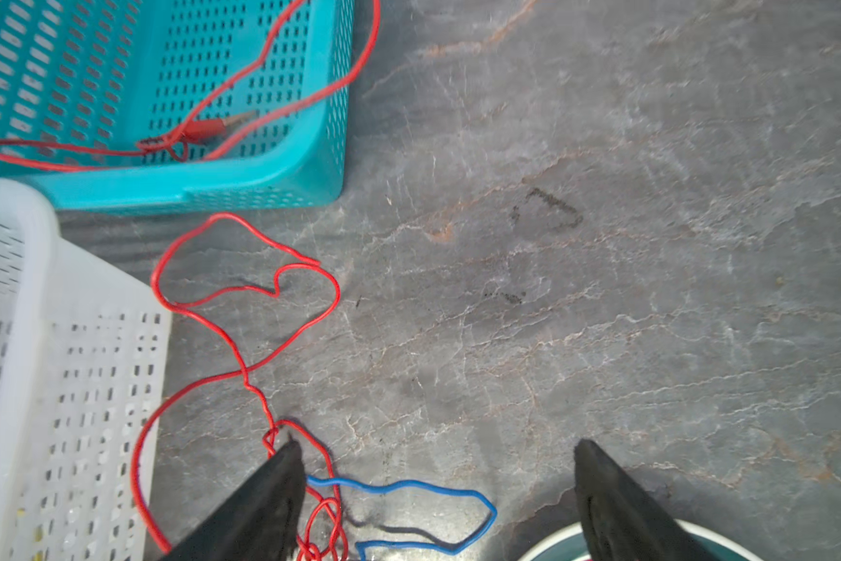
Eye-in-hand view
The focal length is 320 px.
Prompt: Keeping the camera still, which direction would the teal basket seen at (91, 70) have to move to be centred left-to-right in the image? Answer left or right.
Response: right

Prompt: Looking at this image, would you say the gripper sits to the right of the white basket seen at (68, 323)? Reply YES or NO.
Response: YES

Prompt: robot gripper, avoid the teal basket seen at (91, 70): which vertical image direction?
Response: down

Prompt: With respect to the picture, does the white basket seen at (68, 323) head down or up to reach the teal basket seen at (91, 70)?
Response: up

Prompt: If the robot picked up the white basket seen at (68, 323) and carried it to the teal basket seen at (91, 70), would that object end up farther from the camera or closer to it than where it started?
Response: farther

